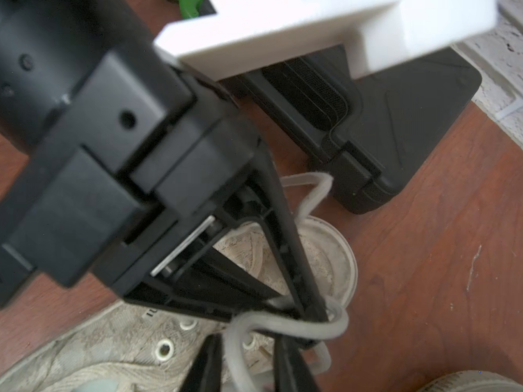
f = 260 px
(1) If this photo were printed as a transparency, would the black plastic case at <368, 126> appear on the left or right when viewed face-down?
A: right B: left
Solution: B
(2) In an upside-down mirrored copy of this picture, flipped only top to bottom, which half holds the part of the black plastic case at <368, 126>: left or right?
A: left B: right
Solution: B
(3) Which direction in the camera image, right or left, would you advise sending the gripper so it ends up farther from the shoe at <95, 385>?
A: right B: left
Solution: A
